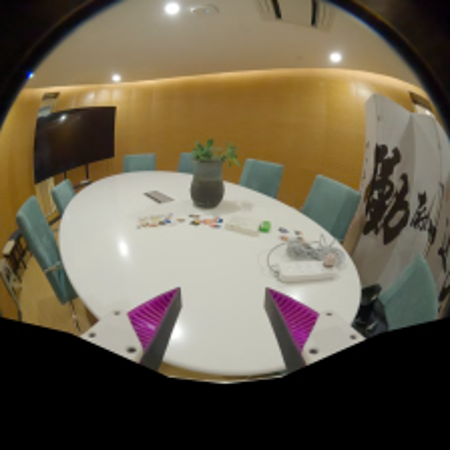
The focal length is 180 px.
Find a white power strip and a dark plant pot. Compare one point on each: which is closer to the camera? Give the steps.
White power strip: pixel (292, 270), depth ≈ 53.5 cm
Dark plant pot: pixel (207, 187), depth ≈ 94.0 cm
Compare the depths: 53.5 < 94.0
Closer: white power strip
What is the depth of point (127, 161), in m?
2.031
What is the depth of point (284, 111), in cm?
238.1
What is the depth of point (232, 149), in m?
0.970
